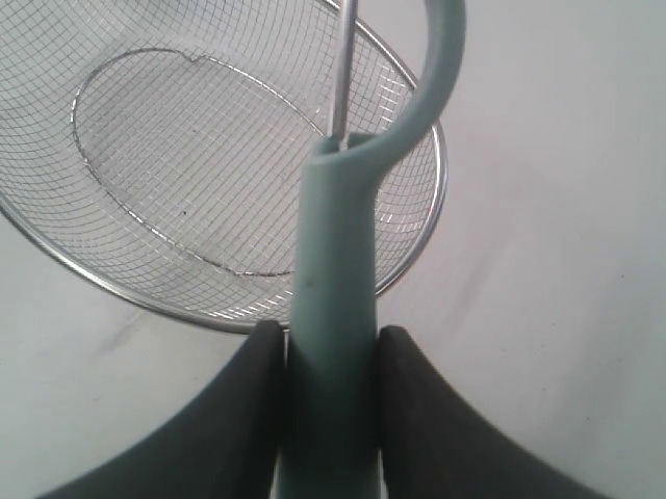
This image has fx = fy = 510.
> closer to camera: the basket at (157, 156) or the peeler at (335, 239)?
The closer one is the peeler.
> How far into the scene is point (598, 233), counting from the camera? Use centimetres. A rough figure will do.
The camera is 32 centimetres from point (598, 233).
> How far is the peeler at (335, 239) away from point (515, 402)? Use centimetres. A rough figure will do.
Close to 22 centimetres.
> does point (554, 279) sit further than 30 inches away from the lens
no
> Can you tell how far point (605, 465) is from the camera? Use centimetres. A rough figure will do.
Its depth is about 27 centimetres.
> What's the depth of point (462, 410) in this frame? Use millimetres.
79 millimetres.
